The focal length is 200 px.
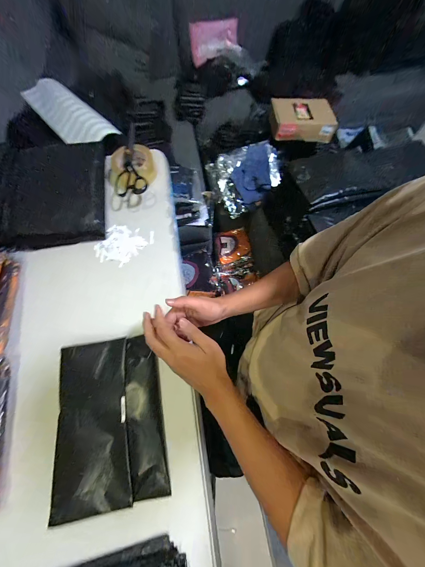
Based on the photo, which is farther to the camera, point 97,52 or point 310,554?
point 97,52

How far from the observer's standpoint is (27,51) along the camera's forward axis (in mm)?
676

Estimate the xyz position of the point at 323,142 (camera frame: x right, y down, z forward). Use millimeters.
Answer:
(550, -694, 980)

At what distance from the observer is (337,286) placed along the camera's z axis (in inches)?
11.19

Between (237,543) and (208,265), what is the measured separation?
1.27m

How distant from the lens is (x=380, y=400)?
0.19m

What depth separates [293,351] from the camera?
34.5cm

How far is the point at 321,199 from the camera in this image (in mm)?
595

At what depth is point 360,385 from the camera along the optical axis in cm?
21.0

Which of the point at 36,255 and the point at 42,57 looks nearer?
the point at 36,255

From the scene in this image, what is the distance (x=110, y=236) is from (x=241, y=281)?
67.9 cm

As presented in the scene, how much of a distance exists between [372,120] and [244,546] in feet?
7.89

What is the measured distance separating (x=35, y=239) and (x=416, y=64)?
203.6 centimetres

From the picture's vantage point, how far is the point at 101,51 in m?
0.67

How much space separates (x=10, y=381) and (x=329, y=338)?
0.60 meters

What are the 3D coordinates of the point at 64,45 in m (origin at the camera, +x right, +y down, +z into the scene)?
(-0.485, -0.778, 0.651)

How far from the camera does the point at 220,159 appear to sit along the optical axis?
0.95 m

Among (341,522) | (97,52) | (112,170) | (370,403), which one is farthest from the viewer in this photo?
(97,52)

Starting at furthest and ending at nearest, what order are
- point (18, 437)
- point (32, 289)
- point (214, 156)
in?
point (214, 156) → point (32, 289) → point (18, 437)

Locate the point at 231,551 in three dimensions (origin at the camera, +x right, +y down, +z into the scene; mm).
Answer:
(84, 1163, 864)

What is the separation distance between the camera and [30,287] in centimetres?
48.8

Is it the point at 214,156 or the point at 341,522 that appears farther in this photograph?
the point at 214,156

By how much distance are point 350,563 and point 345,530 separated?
0.02m
